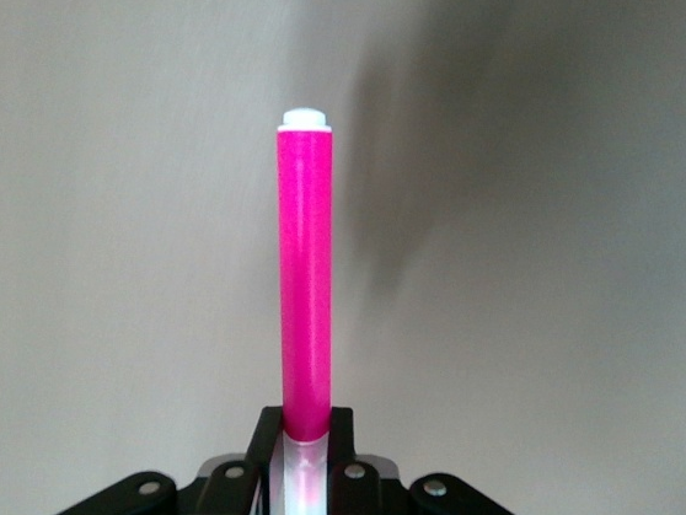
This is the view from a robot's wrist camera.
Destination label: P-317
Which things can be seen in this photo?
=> A pen-like pink cylinder, a black gripper, a plain grey background
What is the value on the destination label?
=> The destination label reads P-317.
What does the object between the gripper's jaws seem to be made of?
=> It seems to be made of plastic.
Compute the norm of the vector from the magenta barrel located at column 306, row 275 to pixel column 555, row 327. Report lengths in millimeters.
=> My estimate is 170 mm.
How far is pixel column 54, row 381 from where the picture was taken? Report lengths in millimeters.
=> I'd say 267 mm.
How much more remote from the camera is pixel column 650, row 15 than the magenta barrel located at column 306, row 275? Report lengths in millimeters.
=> Around 61 mm, I think.
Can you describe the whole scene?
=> A black gripper holds a bright pink cylinder upright, with a white cap at the top and a translucent section at the bottom. Behind it is a plain greyish surface with a soft dark shadow towards the upper right.
